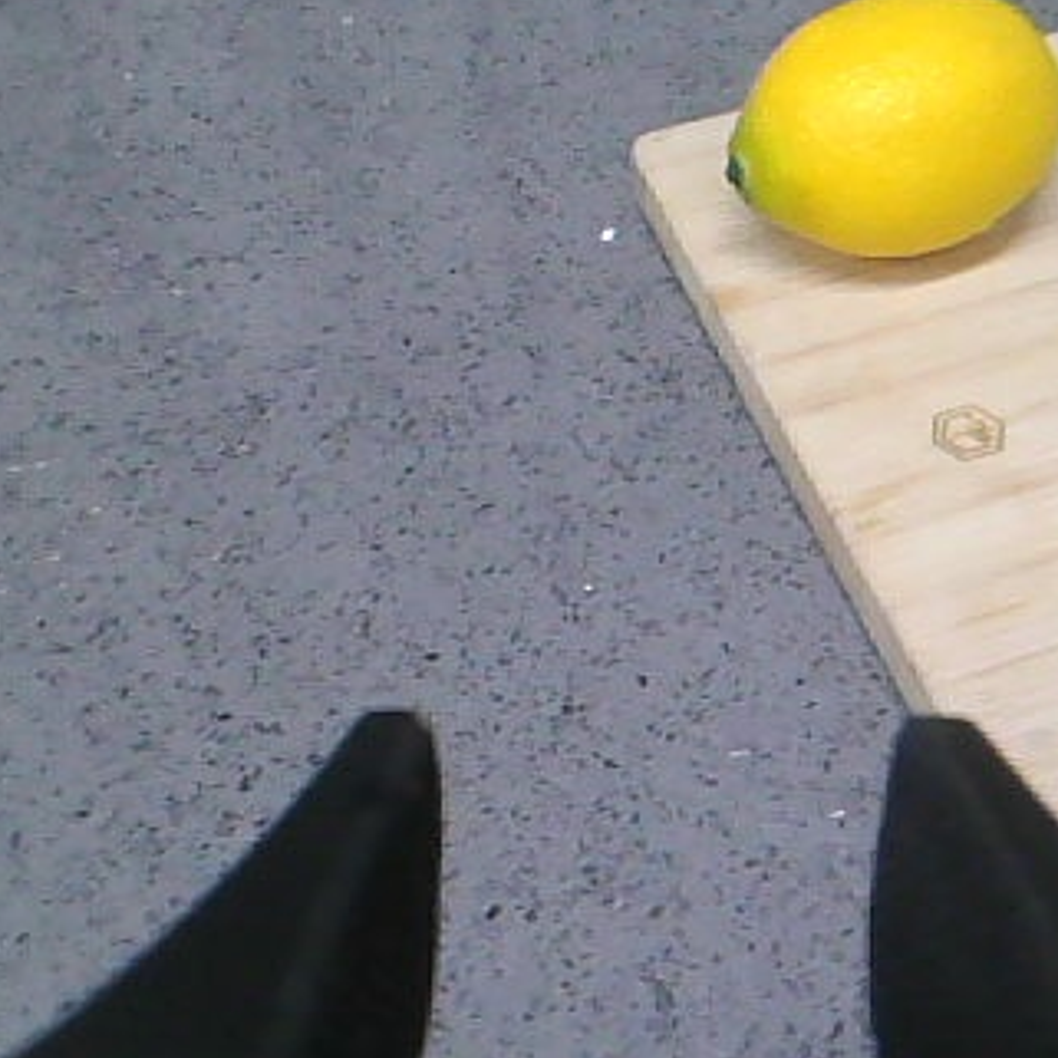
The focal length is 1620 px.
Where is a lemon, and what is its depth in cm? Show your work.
Position in the image: (904, 117)
Edges: (762, 70), (1050, 166)
Size in pixels = sqrt((1050 - 762)^2 + (166 - 70)^2) = 304 px
Actual size ≈ 7.5 cm
Distance from the camera = focal length * actual size / size in pixels = 1620 * 7.5 / 304 = 40.0 cm
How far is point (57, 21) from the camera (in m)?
0.550
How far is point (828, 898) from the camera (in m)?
0.321
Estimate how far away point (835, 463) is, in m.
0.376
